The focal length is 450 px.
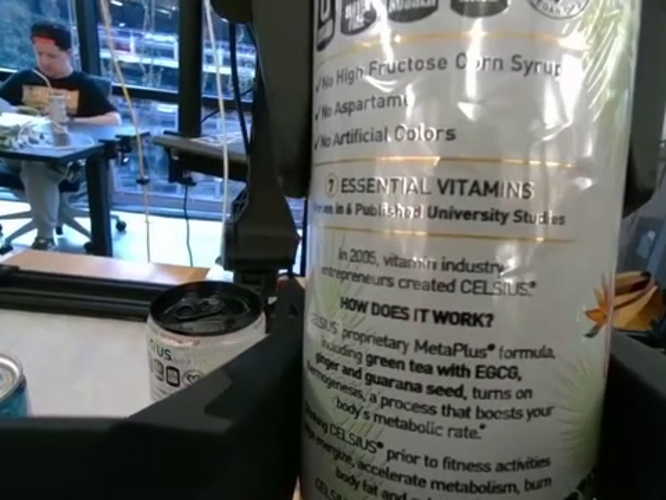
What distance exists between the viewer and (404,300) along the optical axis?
2.49 inches

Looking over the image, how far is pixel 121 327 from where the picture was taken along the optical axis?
560mm

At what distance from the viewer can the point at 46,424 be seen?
0.040 metres

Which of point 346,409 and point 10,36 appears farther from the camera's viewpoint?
point 10,36

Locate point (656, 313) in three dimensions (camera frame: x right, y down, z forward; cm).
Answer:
(72.4, 14.1, 93.2)

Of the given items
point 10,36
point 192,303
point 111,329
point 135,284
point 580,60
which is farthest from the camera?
point 10,36

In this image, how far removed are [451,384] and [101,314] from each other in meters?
0.597

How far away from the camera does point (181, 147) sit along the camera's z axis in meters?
0.950

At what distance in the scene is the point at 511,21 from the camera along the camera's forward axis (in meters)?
0.058

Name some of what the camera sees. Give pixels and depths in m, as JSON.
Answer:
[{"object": "person", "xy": [58, 77], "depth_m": 2.526}]

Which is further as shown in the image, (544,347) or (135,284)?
(135,284)

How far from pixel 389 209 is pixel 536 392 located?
0.033m

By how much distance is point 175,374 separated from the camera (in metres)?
0.213

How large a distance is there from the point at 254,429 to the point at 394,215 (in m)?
0.040

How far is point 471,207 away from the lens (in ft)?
0.197

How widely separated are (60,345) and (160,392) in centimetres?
36.9

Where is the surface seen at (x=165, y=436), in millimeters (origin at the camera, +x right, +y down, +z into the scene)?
(-18, 20, 51)

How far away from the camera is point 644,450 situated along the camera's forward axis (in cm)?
6.3
